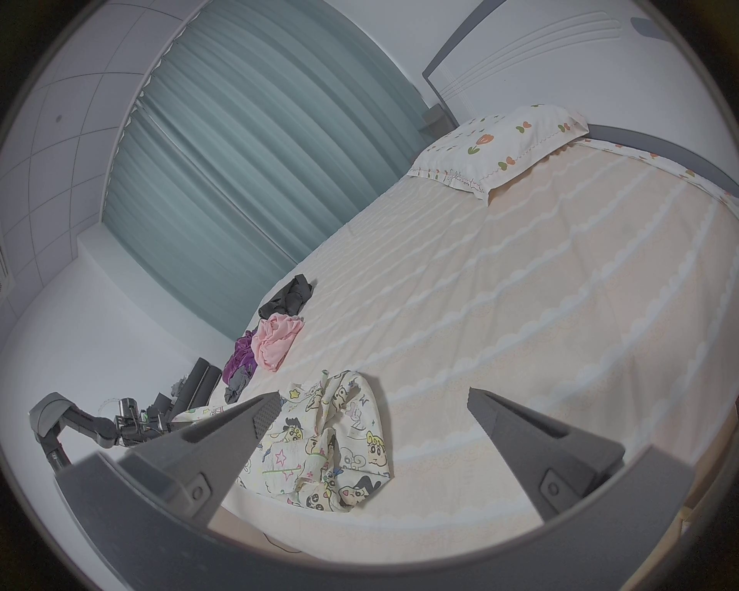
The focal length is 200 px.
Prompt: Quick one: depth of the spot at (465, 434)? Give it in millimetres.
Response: 162

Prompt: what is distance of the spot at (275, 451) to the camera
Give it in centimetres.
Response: 26.8

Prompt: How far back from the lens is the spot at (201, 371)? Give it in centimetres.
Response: 187.5

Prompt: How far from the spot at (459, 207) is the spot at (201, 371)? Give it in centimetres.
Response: 289.2

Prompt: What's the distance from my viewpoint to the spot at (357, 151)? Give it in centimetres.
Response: 125.9

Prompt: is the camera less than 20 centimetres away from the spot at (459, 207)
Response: No

